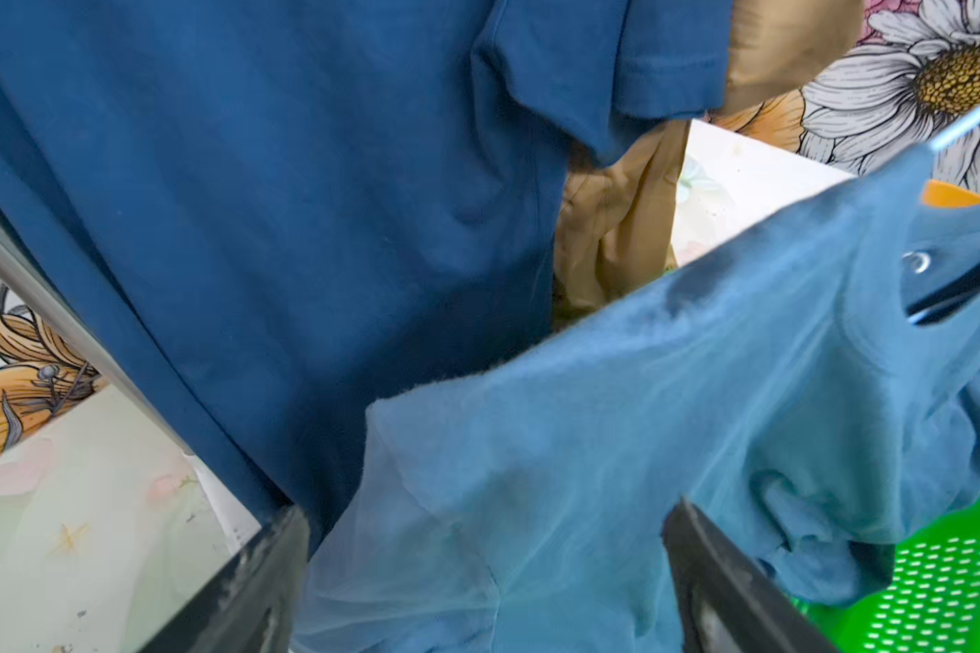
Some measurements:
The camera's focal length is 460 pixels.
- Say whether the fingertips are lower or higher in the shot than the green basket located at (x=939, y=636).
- higher
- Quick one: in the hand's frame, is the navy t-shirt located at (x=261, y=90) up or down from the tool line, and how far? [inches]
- 2.4 inches up
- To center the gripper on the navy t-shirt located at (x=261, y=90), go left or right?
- left
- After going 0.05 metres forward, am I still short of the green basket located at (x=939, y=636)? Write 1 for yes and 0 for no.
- 1
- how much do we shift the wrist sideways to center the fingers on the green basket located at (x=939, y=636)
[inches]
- 9.8 inches right
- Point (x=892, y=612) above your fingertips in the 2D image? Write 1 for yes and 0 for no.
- 0
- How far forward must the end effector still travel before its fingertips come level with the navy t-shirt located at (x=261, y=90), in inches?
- 7.2 inches
